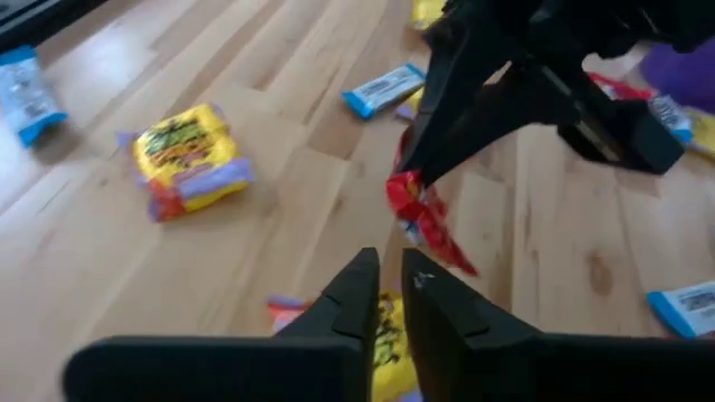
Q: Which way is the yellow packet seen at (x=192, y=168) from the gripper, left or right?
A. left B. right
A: A. left
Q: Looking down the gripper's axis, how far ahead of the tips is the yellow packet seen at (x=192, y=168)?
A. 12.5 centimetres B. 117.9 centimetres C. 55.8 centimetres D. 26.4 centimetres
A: A. 12.5 centimetres
